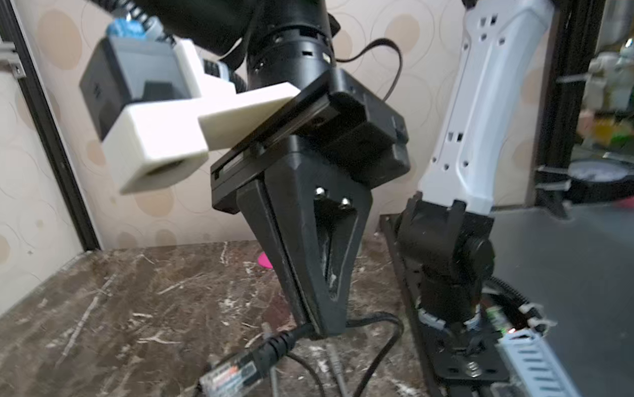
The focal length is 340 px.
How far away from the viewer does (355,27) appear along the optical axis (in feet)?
2.147

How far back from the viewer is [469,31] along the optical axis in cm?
38.9

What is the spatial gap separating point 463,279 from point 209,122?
34.1 centimetres

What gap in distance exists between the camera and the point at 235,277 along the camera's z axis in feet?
1.906

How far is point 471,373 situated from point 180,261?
52.5 centimetres

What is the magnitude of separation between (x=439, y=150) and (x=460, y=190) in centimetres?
4.9

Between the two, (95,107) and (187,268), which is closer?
(95,107)

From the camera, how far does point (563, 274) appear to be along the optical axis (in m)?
0.520

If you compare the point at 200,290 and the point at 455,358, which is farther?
the point at 200,290

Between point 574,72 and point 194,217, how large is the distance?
0.744 m

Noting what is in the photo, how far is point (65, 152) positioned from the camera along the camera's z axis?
0.730 metres

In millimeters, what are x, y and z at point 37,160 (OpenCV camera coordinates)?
(-636, -84, 685)

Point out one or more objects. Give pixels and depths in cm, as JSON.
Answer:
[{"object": "plug", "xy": [230, 380], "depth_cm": 11.9}]

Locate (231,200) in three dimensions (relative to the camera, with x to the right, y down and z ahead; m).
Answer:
(-0.051, 0.001, 0.193)

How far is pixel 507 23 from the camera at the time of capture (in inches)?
14.37

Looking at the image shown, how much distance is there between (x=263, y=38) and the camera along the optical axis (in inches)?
8.25

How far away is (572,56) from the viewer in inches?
24.61

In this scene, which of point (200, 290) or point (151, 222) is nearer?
point (200, 290)
